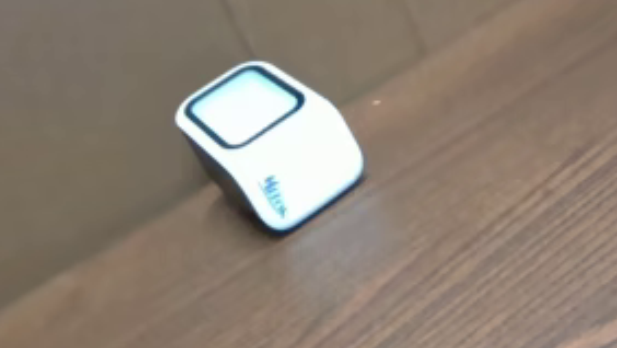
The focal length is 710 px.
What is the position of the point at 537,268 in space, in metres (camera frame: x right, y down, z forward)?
(0.117, 0.049, 0.369)

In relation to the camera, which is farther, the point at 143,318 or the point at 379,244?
the point at 143,318

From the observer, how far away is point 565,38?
58.0 centimetres

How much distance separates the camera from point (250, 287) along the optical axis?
0.464 meters

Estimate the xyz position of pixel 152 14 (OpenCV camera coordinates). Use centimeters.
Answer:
(-12.9, -13.0, 58.7)

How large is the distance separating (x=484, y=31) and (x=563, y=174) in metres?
0.263

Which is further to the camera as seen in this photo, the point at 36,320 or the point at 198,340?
the point at 36,320

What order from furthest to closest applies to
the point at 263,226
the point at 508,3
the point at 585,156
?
the point at 508,3 > the point at 263,226 > the point at 585,156

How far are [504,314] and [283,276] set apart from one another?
0.514 feet

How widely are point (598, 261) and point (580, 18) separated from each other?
303 mm

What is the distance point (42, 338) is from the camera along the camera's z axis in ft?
1.723

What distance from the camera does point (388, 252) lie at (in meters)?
0.434

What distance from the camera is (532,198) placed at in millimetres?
420

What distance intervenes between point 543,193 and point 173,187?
13.25 inches

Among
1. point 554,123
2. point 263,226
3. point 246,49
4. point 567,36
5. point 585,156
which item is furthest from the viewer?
point 246,49

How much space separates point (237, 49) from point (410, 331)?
0.333 m

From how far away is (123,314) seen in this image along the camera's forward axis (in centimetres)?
50.6

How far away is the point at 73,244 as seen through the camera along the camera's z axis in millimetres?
625

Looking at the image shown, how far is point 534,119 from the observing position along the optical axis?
1.616 feet

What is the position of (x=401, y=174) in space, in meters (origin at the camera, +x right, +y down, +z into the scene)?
(0.065, 0.001, 0.508)

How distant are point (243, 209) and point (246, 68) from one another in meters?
0.111

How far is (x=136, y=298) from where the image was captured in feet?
1.696
